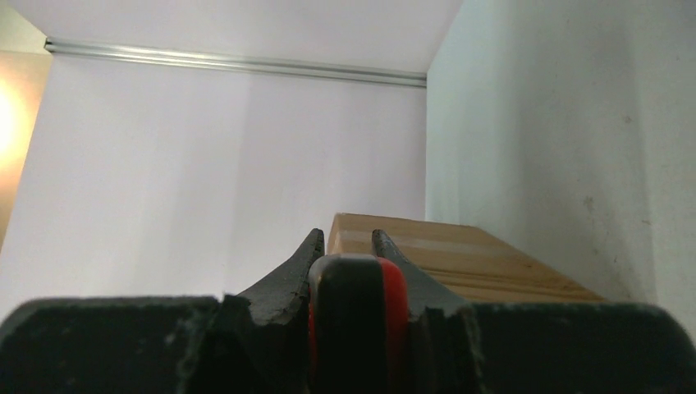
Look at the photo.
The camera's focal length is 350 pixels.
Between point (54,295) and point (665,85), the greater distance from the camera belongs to point (54,295).
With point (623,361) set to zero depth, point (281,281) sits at 6.2 centimeters.
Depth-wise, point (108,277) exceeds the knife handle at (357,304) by 70.4 centimeters.
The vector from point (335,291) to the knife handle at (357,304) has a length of 0.5 centimeters.
